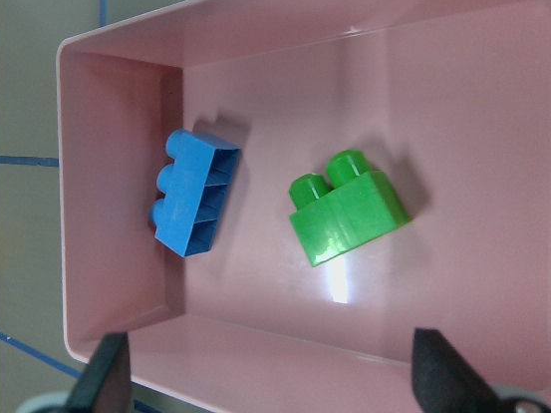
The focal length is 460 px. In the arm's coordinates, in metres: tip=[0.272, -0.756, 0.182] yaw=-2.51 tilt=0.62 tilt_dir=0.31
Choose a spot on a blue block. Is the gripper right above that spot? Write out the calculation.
Blue block: pixel (195, 183)
Going straight down, the gripper lands at: (404, 274)
Gap right in the picture ≈ -0.151 m
Gap up in the picture ≈ 0.067 m
Picture right, in the arm's axes = (cos(yaw), sin(yaw)) = (cos(-2.51), sin(-2.51)) = (-0.807, -0.590)
Picture up, in the arm's axes = (-sin(yaw), cos(yaw)) = (0.590, -0.807)
Move = gap right * picture right + gap up * picture up = -0.151 * (-0.807, -0.590) + 0.067 * (0.590, -0.807) = (0.161, 0.035) m
Target = tip + move = (0.272, -0.756) + (0.161, 0.035) = (0.433, -0.721) m
Length of the move = sqrt(0.161^2 + 0.035^2) = 0.165 m
Lined up (within 0.02 m)? 0.165 >= 0.02, so no
